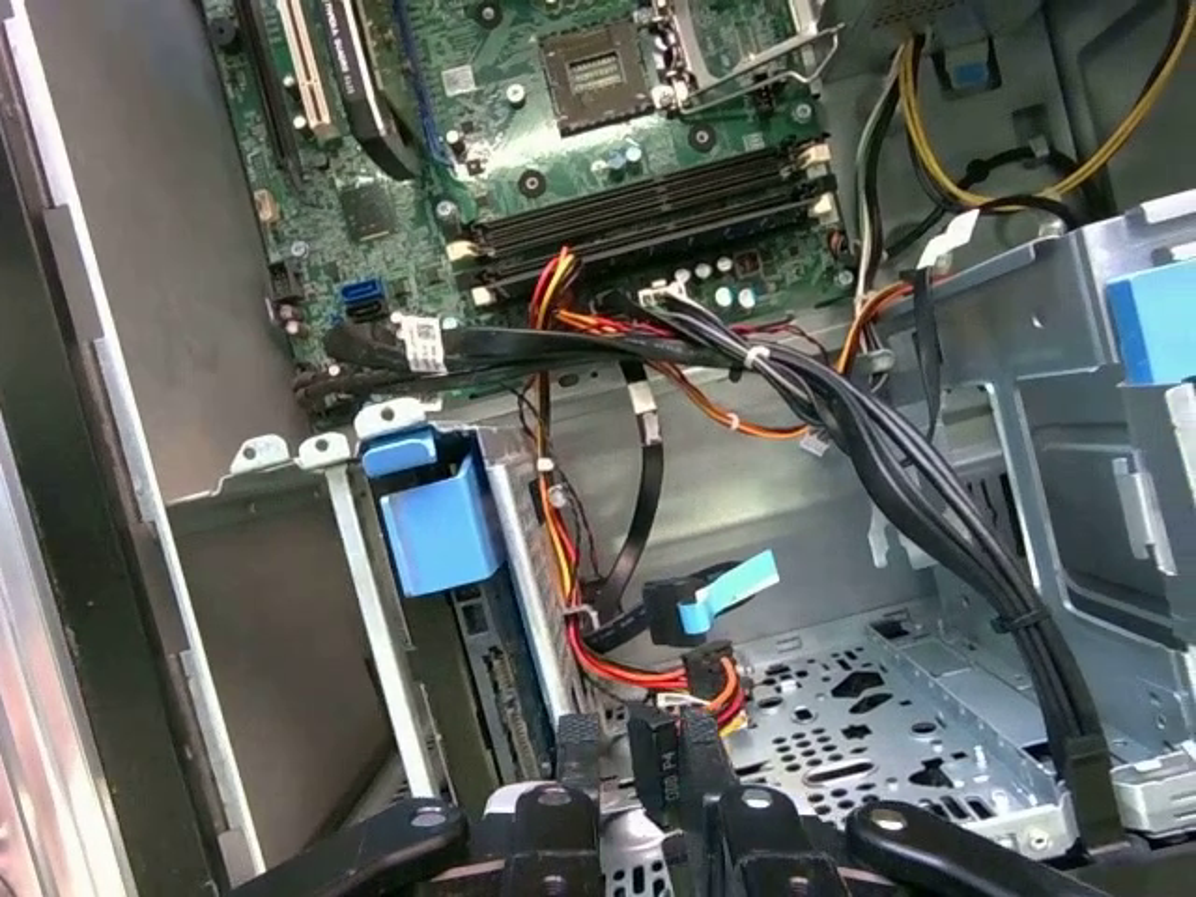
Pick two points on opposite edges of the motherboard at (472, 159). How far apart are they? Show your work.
Actual size: about 24.6 cm
Edges: (250, 187), (819, 117)
Size in the image = sqrt((819 - 250)^2 + (187 - 117)^2) = 573 px
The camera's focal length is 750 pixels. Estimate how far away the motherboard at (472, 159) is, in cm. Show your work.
Distance = focal length * actual size / size in the image = 750 * 24.6 / 573 = 32.2 cm
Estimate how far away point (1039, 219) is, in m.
0.279
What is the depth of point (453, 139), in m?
0.306
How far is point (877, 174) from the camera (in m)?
0.316
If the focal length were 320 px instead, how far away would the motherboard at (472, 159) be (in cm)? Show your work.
Distance = focal length * actual size / size in the image = 320 * 24.6 / 573 = 13.7 cm
